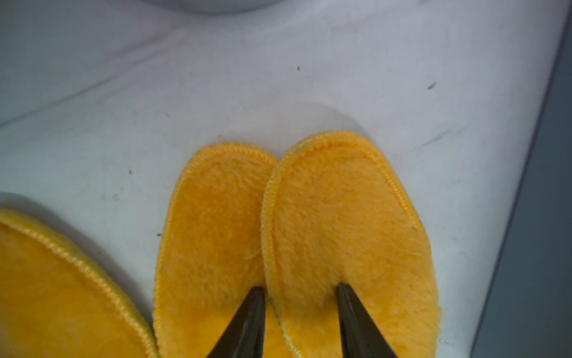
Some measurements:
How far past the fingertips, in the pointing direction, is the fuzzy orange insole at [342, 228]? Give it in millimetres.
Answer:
8 millimetres.
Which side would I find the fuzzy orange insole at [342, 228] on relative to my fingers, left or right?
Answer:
Right.
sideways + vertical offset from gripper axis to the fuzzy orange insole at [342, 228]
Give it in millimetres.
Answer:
22 millimetres to the right, 30 millimetres up.
